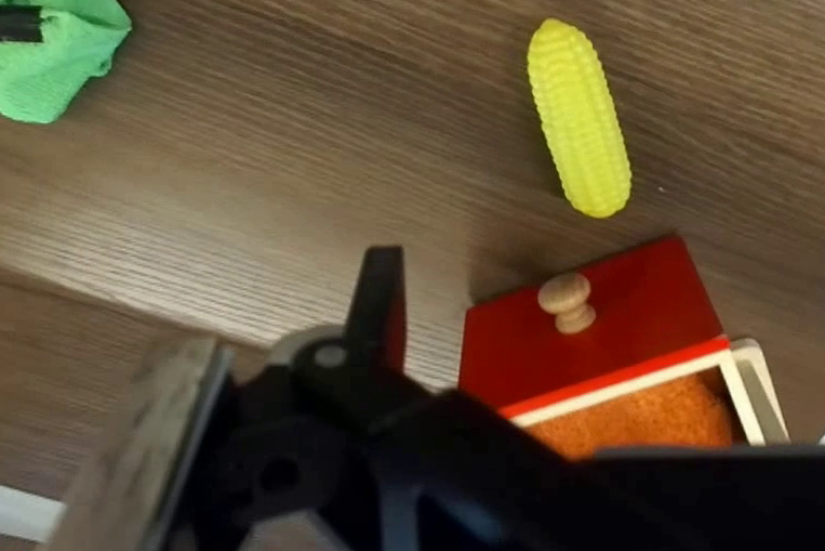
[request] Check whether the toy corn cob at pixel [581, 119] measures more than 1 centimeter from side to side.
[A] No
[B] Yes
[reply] [B]
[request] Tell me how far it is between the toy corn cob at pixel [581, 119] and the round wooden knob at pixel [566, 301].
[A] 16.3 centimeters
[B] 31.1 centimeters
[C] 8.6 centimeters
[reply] [C]
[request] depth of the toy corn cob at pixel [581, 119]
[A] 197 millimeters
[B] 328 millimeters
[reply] [B]
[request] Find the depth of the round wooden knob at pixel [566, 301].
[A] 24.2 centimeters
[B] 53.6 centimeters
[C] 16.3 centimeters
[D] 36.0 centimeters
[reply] [D]
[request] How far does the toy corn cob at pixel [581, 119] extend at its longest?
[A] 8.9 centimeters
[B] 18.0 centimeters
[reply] [A]
